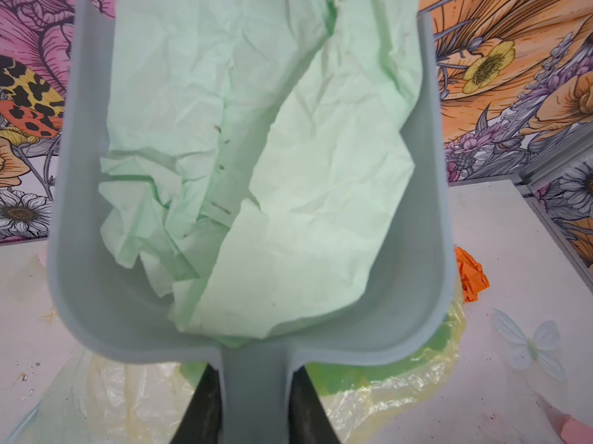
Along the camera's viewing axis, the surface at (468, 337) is 47.7 centimeters out.
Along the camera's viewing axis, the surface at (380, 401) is 16.9 centimeters out.
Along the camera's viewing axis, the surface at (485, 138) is 52.9 centimeters out.
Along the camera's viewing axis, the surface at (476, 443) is 41.3 centimeters out.
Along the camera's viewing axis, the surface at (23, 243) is 39.0 centimeters out.
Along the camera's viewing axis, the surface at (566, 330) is 51.8 centimeters out.
